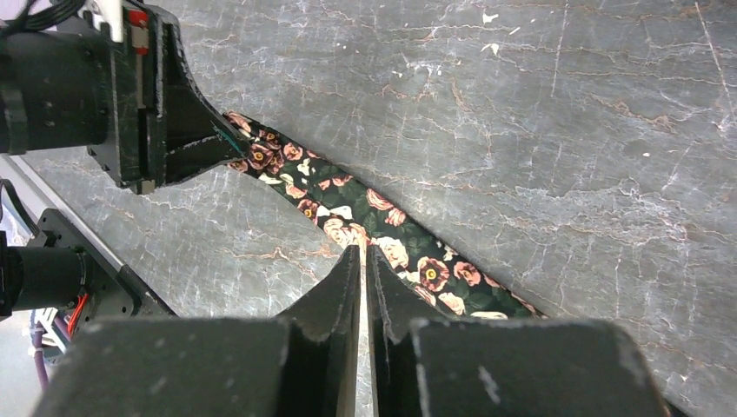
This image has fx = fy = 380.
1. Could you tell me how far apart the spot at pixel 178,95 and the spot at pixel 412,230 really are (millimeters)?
The straight-line distance between the spot at pixel 178,95 and the spot at pixel 412,230 is 171 mm.
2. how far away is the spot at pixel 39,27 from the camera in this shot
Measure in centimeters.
From the viewpoint of this photo, the spot at pixel 39,27 is 17.9 cm away.
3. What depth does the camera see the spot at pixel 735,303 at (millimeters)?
The distance between the lens and the spot at pixel 735,303 is 203 mm.
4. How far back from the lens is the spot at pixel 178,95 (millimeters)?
Looking through the camera, the spot at pixel 178,95 is about 218 mm away.
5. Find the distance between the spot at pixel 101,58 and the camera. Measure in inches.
Along the camera's viewing axis, the spot at pixel 101,58 is 7.1 in out.
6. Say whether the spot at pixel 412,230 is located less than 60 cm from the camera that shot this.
Yes
